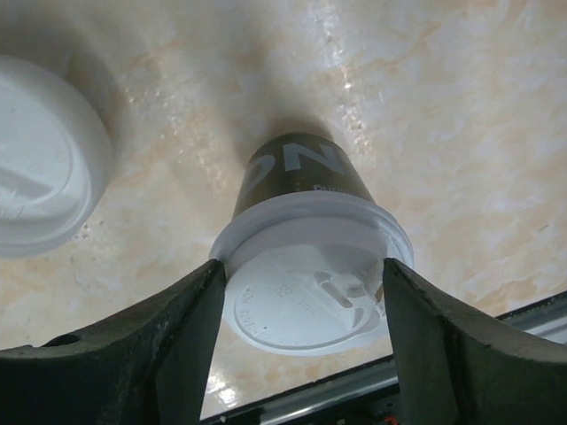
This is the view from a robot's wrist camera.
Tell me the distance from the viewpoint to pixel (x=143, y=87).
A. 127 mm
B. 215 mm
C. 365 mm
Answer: B
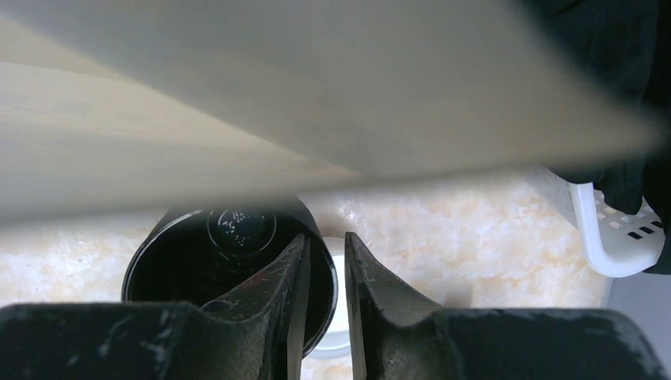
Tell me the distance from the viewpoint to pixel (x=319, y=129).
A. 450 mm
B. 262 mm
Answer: B
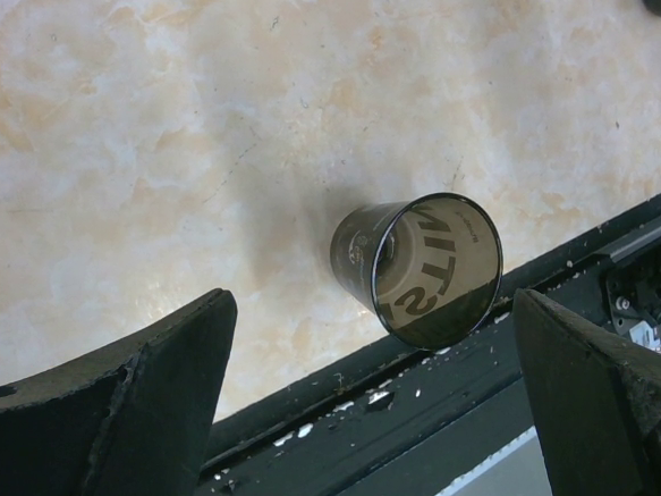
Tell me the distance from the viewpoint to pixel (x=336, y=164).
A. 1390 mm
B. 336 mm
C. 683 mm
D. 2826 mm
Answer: B
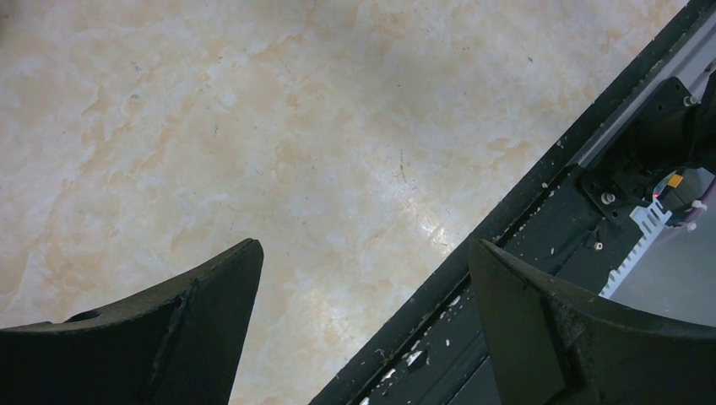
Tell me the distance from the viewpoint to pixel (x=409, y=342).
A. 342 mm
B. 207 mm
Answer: A
